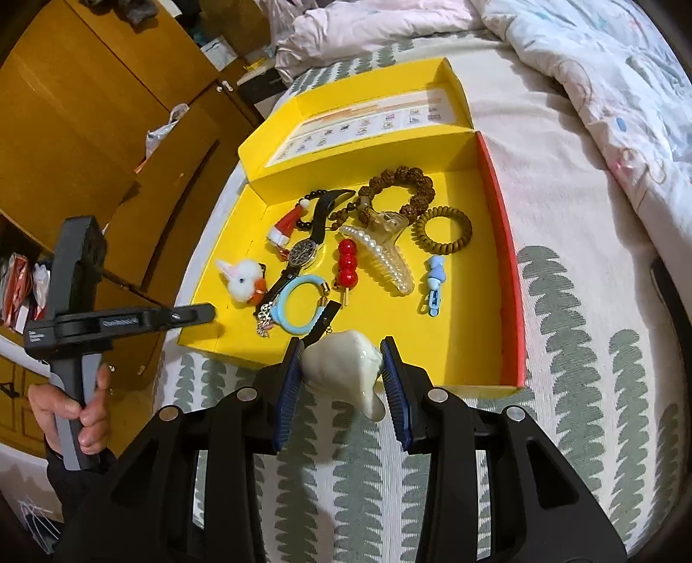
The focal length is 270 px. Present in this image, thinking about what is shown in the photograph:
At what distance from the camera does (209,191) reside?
1.08 m

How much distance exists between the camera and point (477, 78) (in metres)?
0.35

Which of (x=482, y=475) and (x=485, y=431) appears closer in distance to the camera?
(x=485, y=431)

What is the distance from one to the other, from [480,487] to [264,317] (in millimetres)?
264

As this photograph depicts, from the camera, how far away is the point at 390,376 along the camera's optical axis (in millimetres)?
93

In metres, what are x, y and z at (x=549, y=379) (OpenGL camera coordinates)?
(0.159, -0.077, -0.148)

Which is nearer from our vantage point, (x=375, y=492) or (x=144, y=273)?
(x=375, y=492)

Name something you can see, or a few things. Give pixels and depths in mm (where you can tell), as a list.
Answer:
- leaf-patterned sheet (562, 347): 153 mm
- crumpled duvet (606, 65)

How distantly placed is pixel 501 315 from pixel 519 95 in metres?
0.37

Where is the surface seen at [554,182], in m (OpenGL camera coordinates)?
(0.240, 0.108, -0.217)

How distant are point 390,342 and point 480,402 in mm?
119

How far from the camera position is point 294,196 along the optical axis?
15.05 inches

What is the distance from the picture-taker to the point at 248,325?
0.30 meters

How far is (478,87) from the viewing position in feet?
1.11

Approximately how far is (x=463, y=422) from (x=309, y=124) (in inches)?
20.02

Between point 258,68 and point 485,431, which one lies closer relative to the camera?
point 485,431

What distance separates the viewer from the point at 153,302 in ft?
2.95

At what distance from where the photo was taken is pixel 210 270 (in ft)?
1.03
